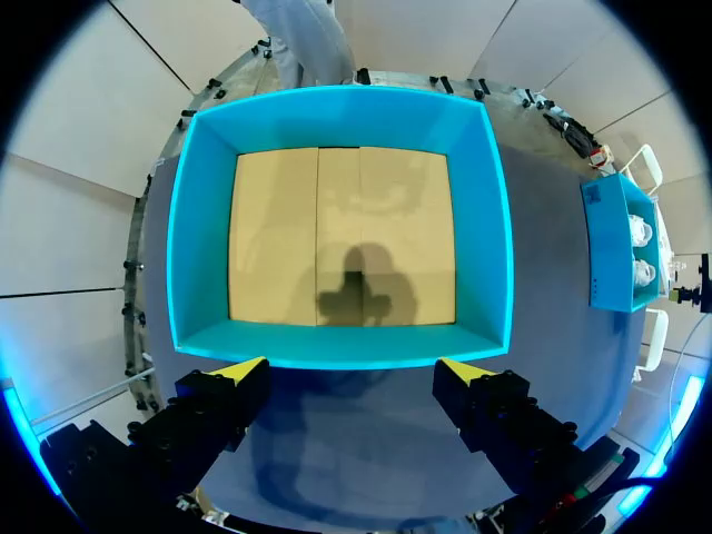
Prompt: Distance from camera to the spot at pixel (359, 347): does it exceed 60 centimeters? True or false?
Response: False

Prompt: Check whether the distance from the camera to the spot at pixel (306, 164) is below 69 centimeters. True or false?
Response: True

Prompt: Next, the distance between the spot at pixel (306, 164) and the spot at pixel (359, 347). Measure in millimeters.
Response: Approx. 278 millimeters

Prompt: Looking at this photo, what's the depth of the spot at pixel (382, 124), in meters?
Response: Approx. 0.271 meters

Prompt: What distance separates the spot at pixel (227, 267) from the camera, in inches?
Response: Approx. 13.3 inches

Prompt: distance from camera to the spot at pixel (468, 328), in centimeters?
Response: Approx. 29.3 centimeters

